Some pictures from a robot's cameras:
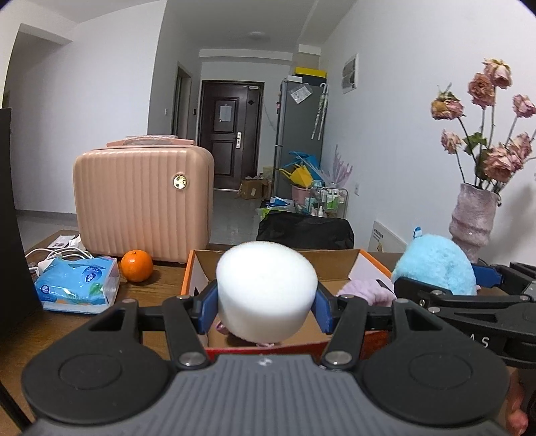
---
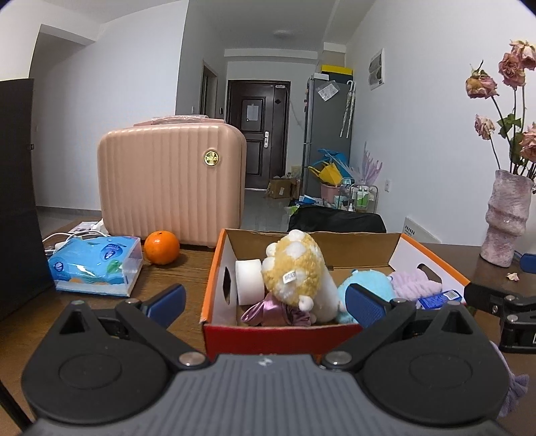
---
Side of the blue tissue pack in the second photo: left.
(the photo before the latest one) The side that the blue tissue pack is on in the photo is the left.
